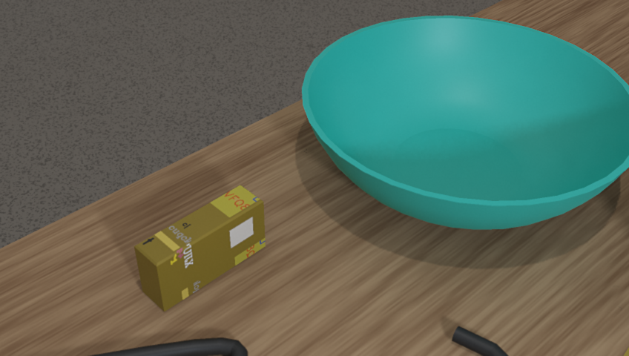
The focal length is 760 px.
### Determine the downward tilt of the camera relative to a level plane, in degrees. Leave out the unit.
39

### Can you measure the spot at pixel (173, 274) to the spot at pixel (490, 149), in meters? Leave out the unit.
0.19

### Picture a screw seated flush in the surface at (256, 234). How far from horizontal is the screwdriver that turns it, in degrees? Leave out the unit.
0

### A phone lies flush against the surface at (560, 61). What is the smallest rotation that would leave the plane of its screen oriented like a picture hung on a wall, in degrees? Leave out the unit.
23

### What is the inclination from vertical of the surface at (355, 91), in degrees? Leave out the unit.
38

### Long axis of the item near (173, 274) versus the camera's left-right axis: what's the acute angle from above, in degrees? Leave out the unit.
45

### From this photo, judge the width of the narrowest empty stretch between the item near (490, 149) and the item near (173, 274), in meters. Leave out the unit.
0.04

